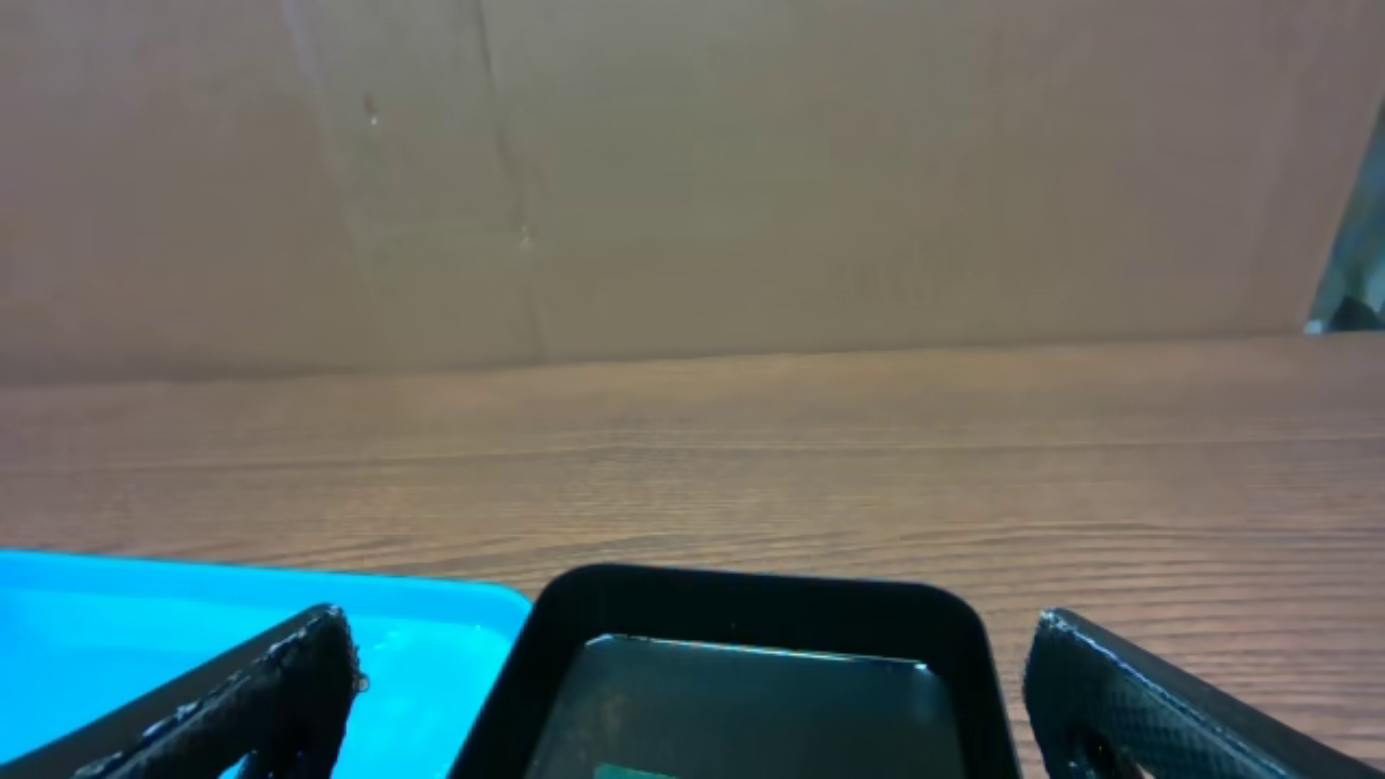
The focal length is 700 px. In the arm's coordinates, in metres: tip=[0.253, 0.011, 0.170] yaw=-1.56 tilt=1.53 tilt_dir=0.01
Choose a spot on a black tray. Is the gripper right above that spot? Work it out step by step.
Black tray: at (682, 693)
Where the gripper would land: below the picture
Offset right in the picture: about -0.014 m
Offset up in the picture: about 0.140 m
Picture right, in the arm's axes = (cos(yaw), sin(yaw)) = (cos(-1.56), sin(-1.56)) = (0.011, -1.000)
Picture up, in the arm's axes = (-sin(yaw), cos(yaw)) = (1.000, 0.011)
Move = offset right * picture right + offset up * picture up = -0.014 * (0.011, -1.000) + 0.140 * (1.000, 0.011) = (0.140, 0.016) m
Target = tip + move = (0.253, 0.011) + (0.140, 0.016) = (0.393, 0.027) m
Distance to move = sqrt(0.140^2 + 0.016^2) = 0.141 m
Lined up (within 0.02 m)? 0.141 >= 0.02, so no
